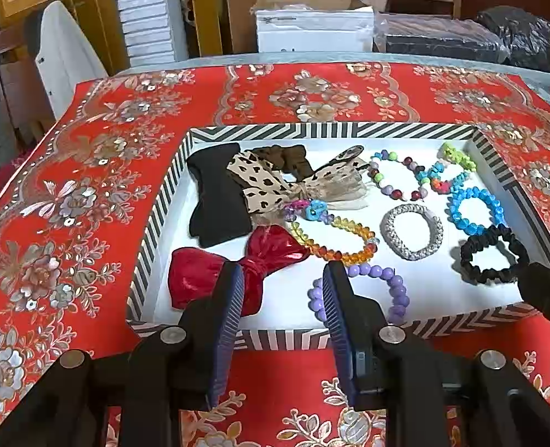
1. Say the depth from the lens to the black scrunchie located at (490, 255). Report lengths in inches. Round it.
10 inches
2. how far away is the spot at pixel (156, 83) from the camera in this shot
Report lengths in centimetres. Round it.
53 centimetres
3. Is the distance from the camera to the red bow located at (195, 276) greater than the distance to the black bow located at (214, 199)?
No
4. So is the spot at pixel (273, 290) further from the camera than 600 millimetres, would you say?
No
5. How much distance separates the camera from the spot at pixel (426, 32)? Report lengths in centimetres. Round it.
62 centimetres
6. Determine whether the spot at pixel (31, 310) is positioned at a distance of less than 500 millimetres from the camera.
Yes
